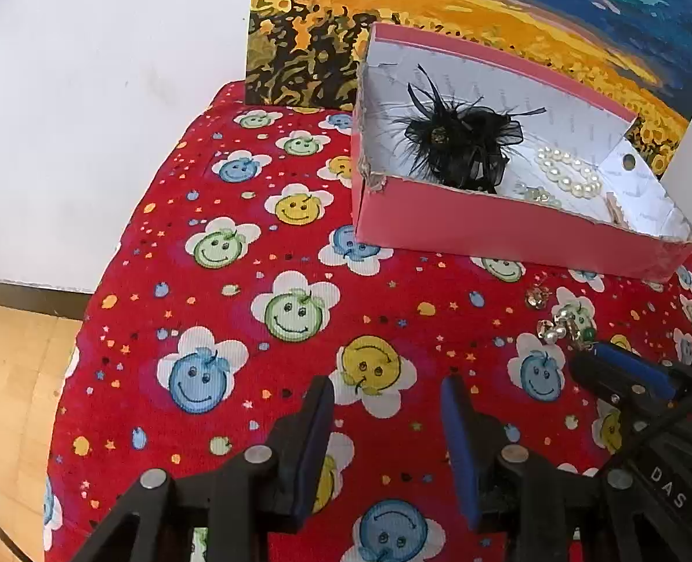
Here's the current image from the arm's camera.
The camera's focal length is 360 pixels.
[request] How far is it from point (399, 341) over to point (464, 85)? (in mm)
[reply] Best guess: 233mm.
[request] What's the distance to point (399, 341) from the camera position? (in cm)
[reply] 15.9cm, roughly.
